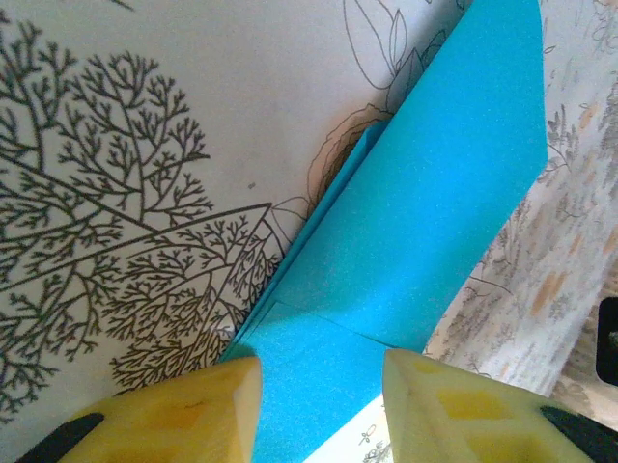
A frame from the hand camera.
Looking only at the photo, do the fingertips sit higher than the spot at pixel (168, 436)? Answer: yes
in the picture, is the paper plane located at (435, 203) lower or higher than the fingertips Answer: higher
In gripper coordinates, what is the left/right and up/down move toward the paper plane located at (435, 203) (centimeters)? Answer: 3.4 right, 3.1 up
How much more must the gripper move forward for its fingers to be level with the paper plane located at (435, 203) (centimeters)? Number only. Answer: 3.4
